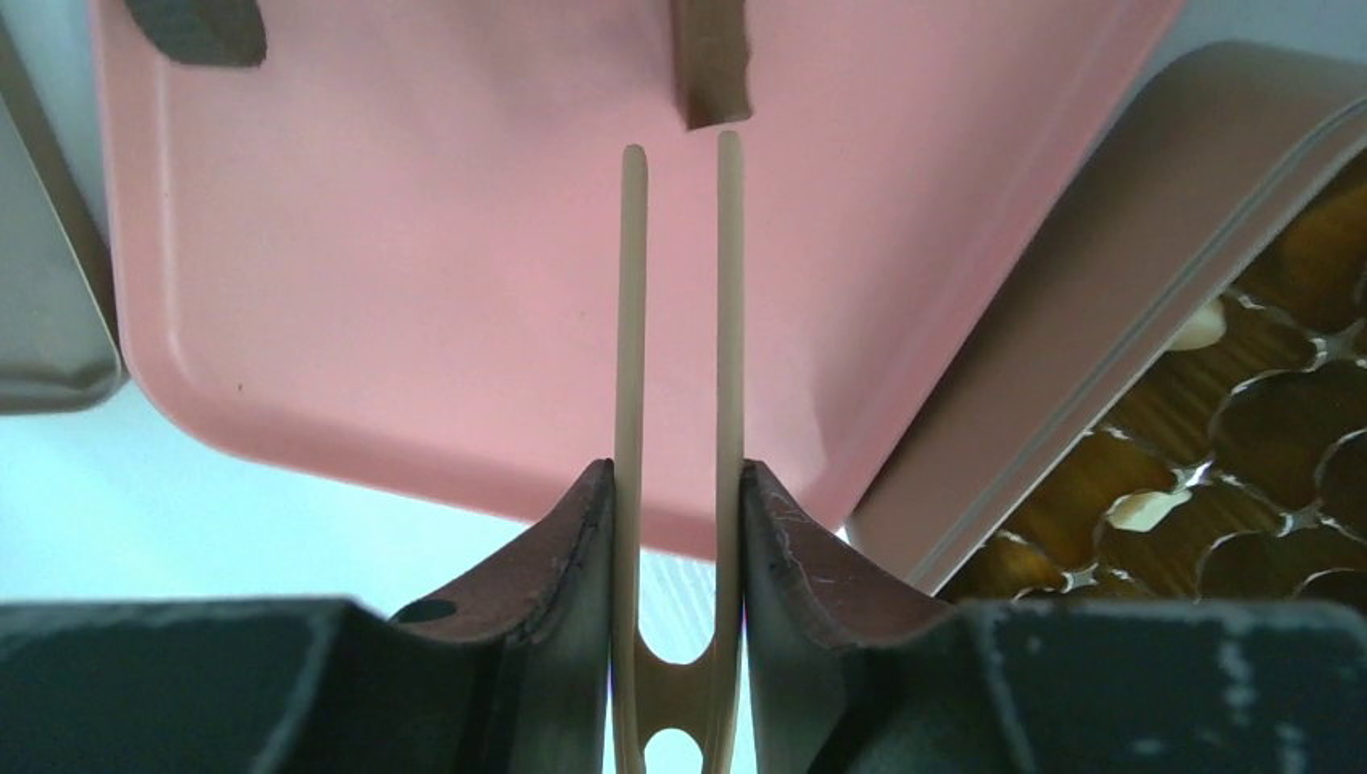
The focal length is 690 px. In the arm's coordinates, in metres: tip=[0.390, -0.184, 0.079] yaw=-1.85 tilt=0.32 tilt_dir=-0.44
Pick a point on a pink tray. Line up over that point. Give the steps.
Pink tray: pixel (363, 192)
Going straight down, the gripper lands at: (668, 331)
Error right in the picture ≈ -0.078 m
Error up in the picture ≈ 0.043 m
Picture right, in the arm's axes = (cos(yaw), sin(yaw)) = (cos(-1.85), sin(-1.85)) = (-0.276, -0.961)
Picture up, in the arm's axes = (-sin(yaw), cos(yaw)) = (0.961, -0.276)
Move = error right · picture right + error up · picture up = -0.078 · (-0.276, -0.961) + 0.043 · (0.961, -0.276) = (0.063, 0.063) m
Target = tip + move = (0.390, -0.184) + (0.063, 0.063) = (0.453, -0.121) m
Length of the move = √(0.063² + 0.063²) = 0.089 m
Lined up already (within 0.02 m)? 0.089 ≥ 0.02, so no
